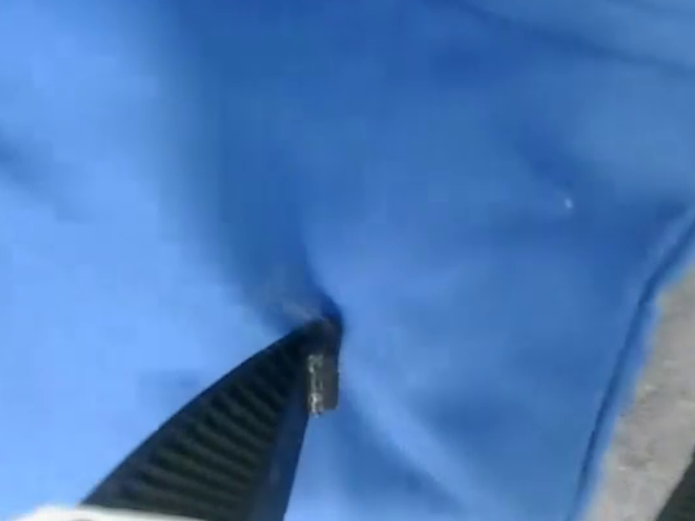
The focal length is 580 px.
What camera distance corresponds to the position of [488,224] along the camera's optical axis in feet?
0.391

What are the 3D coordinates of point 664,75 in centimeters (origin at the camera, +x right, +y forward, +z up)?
(5.6, 9.9, 3.2)

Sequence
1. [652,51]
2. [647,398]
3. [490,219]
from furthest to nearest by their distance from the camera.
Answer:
[647,398] > [490,219] > [652,51]

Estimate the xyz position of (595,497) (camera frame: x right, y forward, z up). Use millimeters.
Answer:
(69, 161, -65)

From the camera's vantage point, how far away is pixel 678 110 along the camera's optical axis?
0.101 m

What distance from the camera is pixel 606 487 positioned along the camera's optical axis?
0.159m

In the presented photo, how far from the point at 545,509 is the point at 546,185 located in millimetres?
88

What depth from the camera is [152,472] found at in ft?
0.287

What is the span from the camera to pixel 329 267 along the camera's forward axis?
133 mm

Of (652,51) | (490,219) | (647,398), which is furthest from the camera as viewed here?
(647,398)

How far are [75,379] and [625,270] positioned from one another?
132mm

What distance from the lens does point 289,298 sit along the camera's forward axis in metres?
0.137

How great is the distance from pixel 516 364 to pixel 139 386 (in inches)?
3.65

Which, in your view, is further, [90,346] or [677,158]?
[90,346]

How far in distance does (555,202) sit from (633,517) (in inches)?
4.32

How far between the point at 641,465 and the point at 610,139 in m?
0.097

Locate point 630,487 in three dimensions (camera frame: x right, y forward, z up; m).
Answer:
(0.079, 0.161, -0.063)

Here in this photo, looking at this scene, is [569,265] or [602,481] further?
[602,481]

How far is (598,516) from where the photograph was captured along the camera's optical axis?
16.8 cm

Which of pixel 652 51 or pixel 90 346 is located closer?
pixel 652 51

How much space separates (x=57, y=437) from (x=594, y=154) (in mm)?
147

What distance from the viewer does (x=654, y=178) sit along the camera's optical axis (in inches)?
4.20

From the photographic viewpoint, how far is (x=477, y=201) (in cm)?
11.8
